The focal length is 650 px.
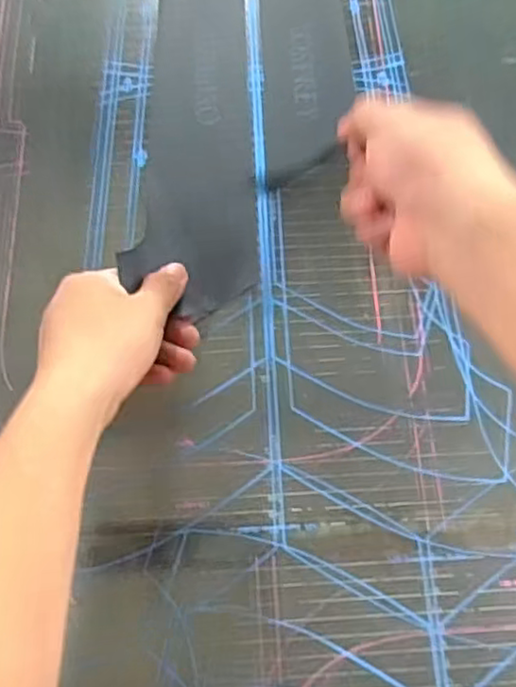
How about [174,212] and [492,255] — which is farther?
[174,212]

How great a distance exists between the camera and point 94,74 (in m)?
0.54

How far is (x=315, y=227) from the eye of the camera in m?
0.48

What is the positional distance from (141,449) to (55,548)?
12.5 cm

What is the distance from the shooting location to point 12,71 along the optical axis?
0.54 meters

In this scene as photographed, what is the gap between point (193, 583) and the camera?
1.285 feet

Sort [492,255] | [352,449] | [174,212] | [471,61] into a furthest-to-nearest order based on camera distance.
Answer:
1. [471,61]
2. [174,212]
3. [352,449]
4. [492,255]

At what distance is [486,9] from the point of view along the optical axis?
0.55 m

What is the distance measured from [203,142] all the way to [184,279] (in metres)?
0.13

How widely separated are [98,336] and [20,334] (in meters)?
0.12

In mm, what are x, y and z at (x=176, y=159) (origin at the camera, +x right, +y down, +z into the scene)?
(-64, -143, 503)

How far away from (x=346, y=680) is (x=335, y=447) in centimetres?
13.5

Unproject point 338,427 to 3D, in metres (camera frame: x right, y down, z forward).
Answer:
(0.053, 0.055, 0.427)

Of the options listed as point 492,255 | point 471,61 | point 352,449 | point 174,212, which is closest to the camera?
point 492,255

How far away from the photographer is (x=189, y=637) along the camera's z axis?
38.1cm

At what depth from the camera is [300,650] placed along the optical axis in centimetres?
38.1

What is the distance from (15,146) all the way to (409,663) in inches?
18.08

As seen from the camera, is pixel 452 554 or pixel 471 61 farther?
pixel 471 61

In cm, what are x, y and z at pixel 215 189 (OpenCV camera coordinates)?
(-3.2, -11.7, 48.9)

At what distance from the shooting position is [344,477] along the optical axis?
41.6 cm

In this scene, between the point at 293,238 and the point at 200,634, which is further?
the point at 293,238

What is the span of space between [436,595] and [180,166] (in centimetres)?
35.1

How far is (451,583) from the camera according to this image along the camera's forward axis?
1.296 feet
